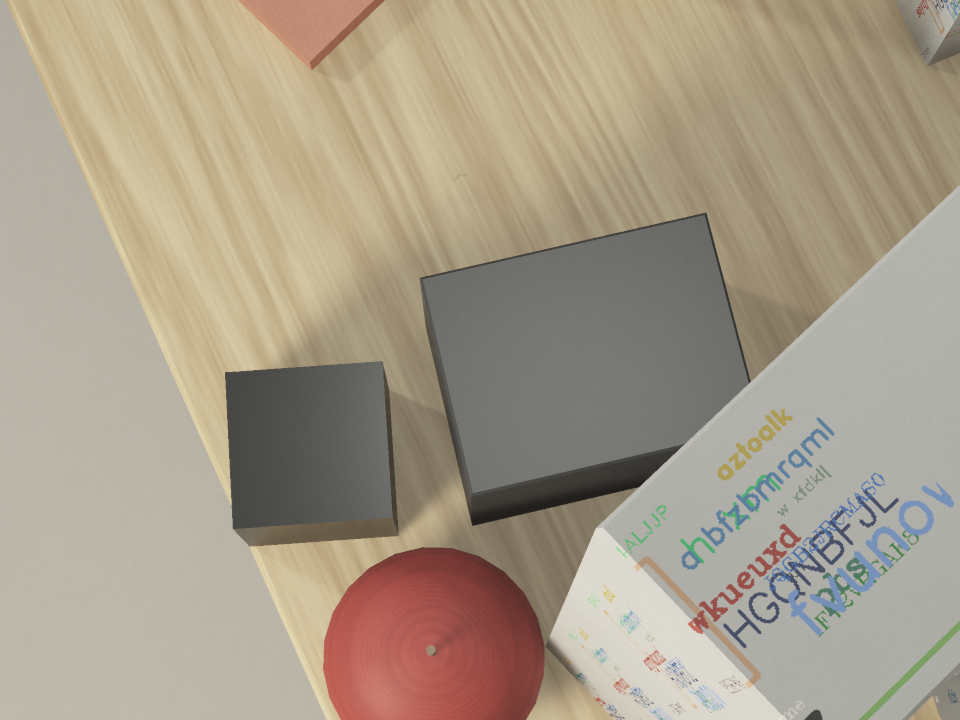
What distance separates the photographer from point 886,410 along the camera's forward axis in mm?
362

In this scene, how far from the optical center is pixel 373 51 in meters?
0.69

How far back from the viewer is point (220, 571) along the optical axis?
52.55 inches

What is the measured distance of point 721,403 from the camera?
60.0 centimetres

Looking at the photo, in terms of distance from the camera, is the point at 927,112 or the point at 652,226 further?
the point at 927,112

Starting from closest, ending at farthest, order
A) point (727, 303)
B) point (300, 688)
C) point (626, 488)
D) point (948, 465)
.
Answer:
1. point (948, 465)
2. point (727, 303)
3. point (626, 488)
4. point (300, 688)

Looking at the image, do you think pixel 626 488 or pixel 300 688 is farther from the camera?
pixel 300 688

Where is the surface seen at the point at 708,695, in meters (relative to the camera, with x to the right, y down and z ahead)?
(0.043, 0.063, 0.407)

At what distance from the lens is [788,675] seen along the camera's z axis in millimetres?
354

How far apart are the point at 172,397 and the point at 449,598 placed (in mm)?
776

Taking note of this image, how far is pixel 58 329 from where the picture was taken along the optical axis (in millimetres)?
1364

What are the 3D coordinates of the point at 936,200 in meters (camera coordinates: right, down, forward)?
(0.143, -0.050, 0.682)

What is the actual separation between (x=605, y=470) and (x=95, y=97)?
21.1 centimetres

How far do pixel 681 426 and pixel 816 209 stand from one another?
0.383 ft

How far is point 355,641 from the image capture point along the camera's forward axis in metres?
0.60

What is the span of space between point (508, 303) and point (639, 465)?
0.06 m

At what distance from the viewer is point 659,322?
1.984ft

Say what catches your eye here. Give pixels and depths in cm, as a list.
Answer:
- cube [311,454]: 62.1 cm
